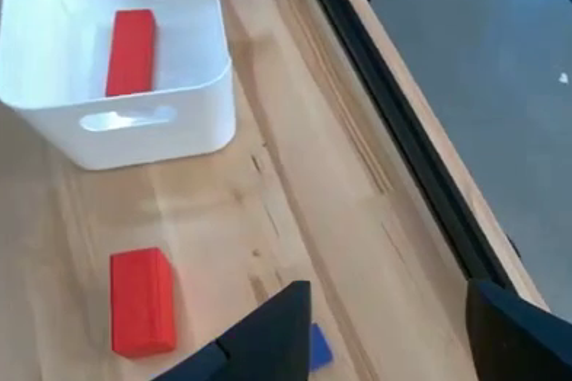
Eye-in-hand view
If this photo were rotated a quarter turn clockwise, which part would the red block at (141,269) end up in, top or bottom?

top

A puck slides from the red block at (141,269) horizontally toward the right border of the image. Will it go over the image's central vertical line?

yes

